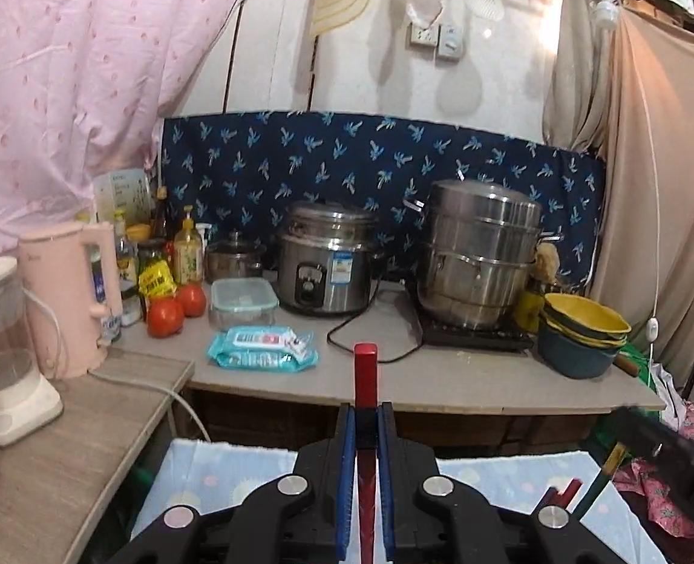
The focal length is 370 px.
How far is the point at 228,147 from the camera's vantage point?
1.06 metres

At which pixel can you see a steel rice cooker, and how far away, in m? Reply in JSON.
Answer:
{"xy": [332, 275], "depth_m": 0.861}

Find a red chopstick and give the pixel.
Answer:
[365,504]

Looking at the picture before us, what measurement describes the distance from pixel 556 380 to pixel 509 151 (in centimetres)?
70.3

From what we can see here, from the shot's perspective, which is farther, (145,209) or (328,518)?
(145,209)

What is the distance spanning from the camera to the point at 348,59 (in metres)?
1.06

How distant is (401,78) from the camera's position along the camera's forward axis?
1.08 m

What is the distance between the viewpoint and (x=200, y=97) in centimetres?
109.5

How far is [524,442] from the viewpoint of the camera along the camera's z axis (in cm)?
79.2

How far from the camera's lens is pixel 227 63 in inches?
41.83

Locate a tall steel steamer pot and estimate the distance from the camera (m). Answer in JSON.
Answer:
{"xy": [477, 256], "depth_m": 0.764}

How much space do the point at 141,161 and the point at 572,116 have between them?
4.626 ft

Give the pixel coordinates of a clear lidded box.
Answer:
[242,302]

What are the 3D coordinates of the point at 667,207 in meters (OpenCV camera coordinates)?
(1.040, -0.279, 0.868)

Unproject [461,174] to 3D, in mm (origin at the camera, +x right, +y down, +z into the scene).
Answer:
(342, -329, 1055)

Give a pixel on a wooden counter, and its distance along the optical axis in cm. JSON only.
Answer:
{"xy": [63, 468], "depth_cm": 31.6}

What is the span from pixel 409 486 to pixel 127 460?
0.44 metres

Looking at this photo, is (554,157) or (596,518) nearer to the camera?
(596,518)

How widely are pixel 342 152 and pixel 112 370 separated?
83.1 centimetres

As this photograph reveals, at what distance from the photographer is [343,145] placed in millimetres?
1045

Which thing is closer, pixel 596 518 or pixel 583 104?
pixel 596 518

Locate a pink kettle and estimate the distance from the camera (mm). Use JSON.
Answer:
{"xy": [69, 299], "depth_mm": 471}

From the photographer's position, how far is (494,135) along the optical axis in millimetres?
1015
